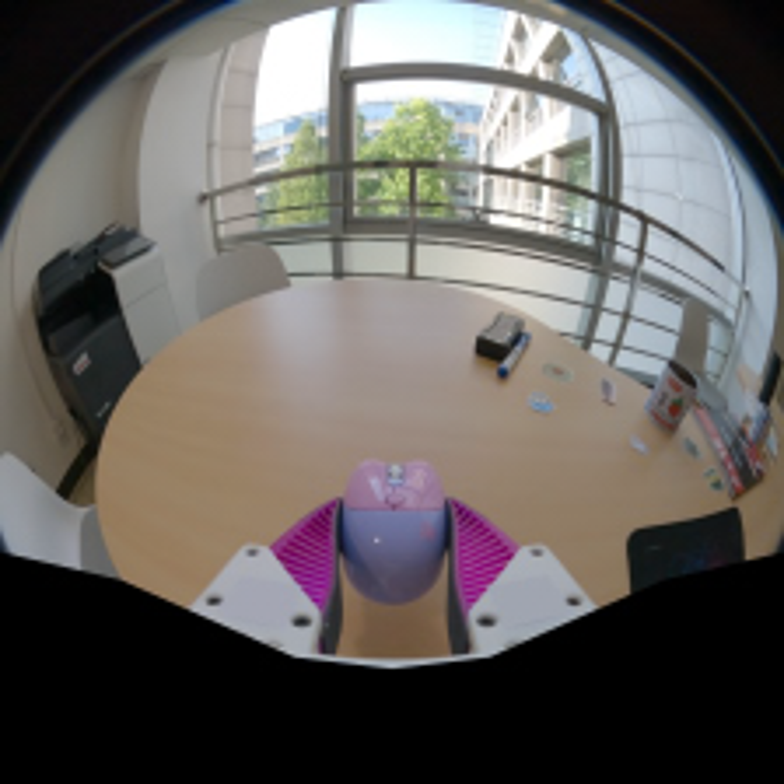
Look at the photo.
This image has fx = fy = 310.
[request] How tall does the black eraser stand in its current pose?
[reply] The black eraser rises 0.034 metres from the tabletop.
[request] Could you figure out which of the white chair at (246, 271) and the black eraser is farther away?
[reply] Given the white chair at (246, 271) and the black eraser, the farther one from the lens is the white chair.
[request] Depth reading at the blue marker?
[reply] From where the picture was taken, the blue marker is about 0.413 metres away.
